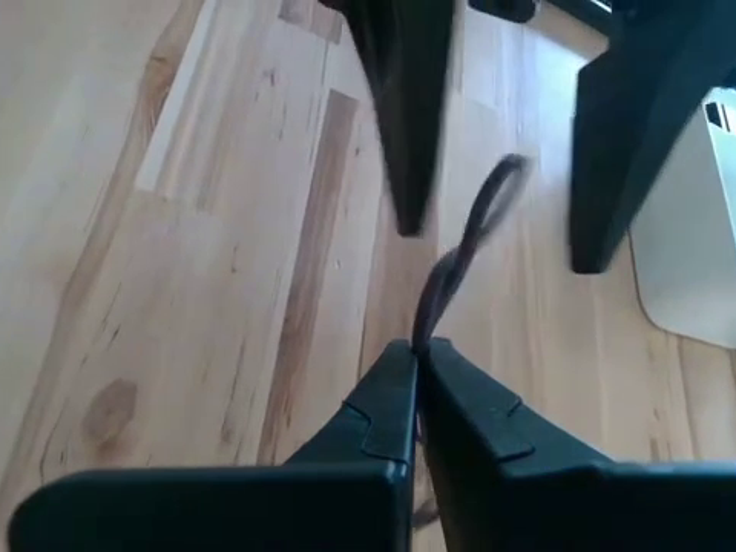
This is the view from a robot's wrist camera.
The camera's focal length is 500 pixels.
1. Tell me how far into the scene pixel 586,394 sits, measured from the camera.
32.7 cm
2. Is pixel 361,278 farther from the camera than pixel 453,100, or is it the other way around?
pixel 453,100
3. For this image, is pixel 684,26 less than 30 cm away from the camera? True or false?
true
4. Is pixel 695,178 or pixel 223,126 the nearer one?
pixel 223,126
5. depth from camera for pixel 60,28
26.0 cm
6. I'm wondering how far pixel 684,26 is from pixel 361,278.
19.7 cm
7. How far from pixel 453,100 is pixel 223,126?
17.8 cm
